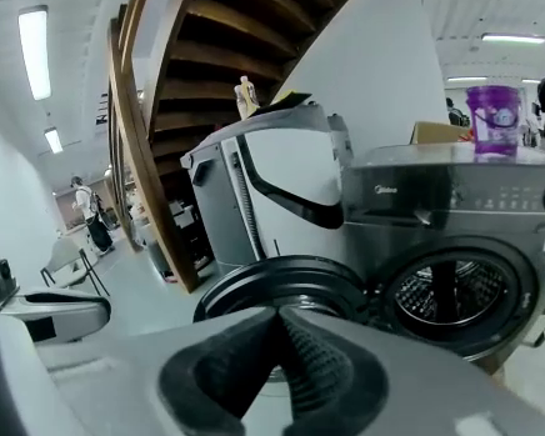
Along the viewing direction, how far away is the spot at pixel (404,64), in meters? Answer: 1.088 m.
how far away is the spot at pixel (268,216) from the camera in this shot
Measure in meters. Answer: 0.729 m.
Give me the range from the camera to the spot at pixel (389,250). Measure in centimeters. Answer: 40.4 cm.
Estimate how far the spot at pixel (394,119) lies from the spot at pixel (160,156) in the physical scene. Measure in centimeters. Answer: 204.1 cm.
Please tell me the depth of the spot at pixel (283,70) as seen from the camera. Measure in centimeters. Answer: 155.8 cm.
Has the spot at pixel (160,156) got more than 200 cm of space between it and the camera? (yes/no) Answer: No.
